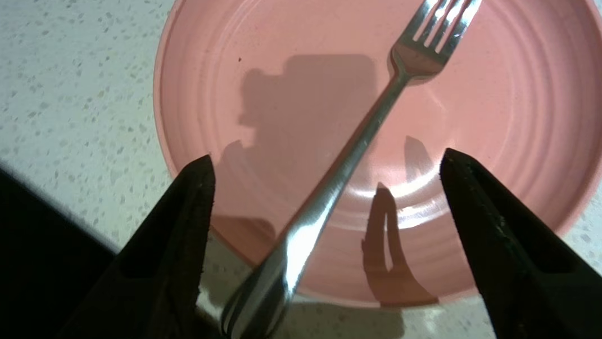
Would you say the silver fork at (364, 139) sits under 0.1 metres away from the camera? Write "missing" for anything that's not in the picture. nope
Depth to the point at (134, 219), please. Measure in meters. 0.174 metres
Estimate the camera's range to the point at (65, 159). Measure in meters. 0.184 metres
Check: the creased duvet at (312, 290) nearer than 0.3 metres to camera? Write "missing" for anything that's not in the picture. missing
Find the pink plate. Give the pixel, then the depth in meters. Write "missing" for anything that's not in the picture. (527, 117), 0.169 metres
